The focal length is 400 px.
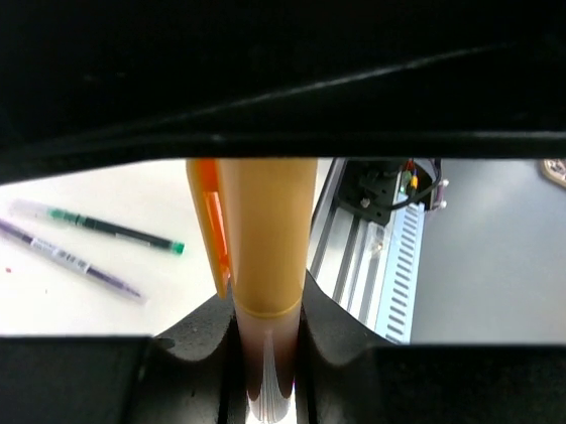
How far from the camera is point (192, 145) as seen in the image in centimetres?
3.8

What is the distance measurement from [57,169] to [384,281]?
0.41 meters

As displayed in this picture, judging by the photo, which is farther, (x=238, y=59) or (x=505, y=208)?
(x=505, y=208)

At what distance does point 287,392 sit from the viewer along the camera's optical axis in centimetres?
10.5

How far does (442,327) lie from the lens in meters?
0.41

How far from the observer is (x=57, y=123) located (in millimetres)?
36

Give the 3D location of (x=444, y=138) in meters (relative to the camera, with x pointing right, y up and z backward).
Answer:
(0.014, 0.007, -0.035)

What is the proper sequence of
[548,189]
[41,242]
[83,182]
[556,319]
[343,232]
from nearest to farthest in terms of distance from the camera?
[41,242] < [83,182] < [343,232] < [556,319] < [548,189]

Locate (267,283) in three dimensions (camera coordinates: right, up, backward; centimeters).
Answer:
(-0.3, -1.4, -7.5)

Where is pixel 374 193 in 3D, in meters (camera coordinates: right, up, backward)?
(0.108, 0.021, -0.468)

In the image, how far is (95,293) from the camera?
0.997ft

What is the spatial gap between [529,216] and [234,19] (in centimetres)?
66.9

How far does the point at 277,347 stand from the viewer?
0.299 feet

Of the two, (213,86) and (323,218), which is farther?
(323,218)

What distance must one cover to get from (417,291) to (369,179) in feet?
0.46

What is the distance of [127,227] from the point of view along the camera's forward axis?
345 millimetres

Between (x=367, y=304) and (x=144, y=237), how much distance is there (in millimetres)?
222

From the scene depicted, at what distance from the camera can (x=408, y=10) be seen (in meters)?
0.03

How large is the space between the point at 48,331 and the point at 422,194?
0.43m

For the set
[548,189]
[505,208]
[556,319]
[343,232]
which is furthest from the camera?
[548,189]

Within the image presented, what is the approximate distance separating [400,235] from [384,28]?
1.477ft

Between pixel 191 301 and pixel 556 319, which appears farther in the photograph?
pixel 556 319

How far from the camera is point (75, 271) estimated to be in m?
0.31
